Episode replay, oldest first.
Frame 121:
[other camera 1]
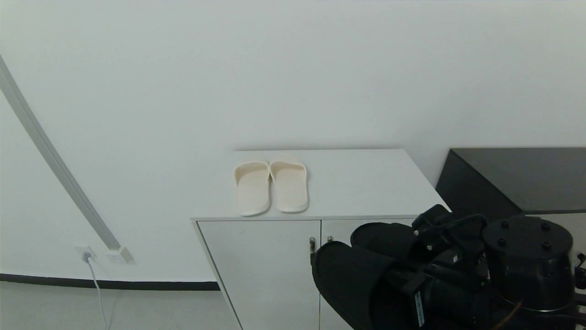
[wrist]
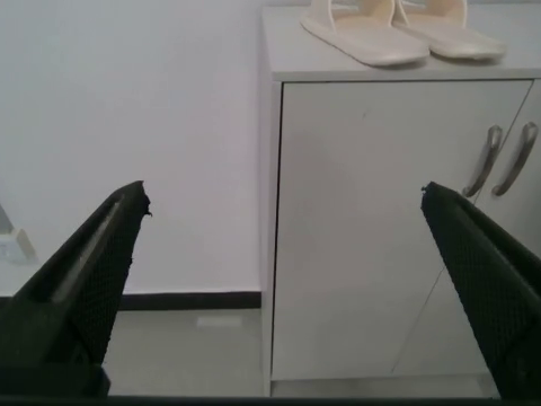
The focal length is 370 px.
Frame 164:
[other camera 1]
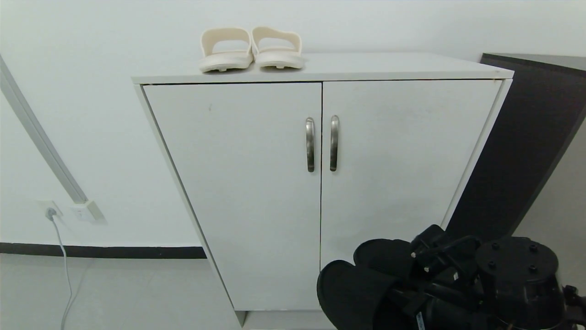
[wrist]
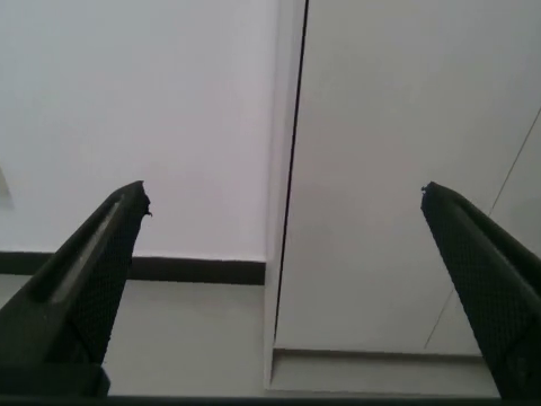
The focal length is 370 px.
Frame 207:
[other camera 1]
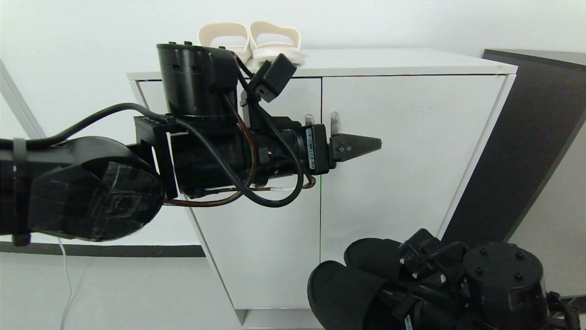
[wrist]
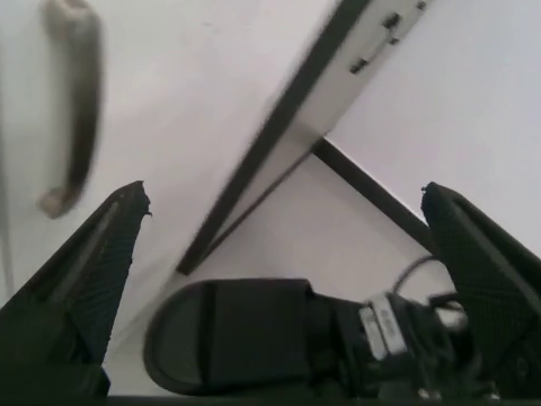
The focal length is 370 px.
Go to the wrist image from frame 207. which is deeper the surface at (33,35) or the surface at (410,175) The surface at (410,175) is more distant.
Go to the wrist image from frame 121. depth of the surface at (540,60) 43.4 cm or so.
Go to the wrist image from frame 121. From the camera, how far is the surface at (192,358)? It's about 97.7 cm away.
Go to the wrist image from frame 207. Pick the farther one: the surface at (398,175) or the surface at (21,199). My answer is the surface at (398,175).
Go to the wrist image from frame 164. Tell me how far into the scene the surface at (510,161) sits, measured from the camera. Around 45.2 cm.
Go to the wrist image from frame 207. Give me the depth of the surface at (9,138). The camera is 14.3 cm from the surface at (9,138).
